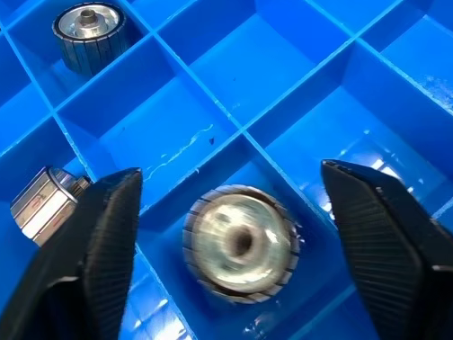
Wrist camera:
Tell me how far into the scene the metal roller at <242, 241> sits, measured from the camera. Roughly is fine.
around 12 centimeters
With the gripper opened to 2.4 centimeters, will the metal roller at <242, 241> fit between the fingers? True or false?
false
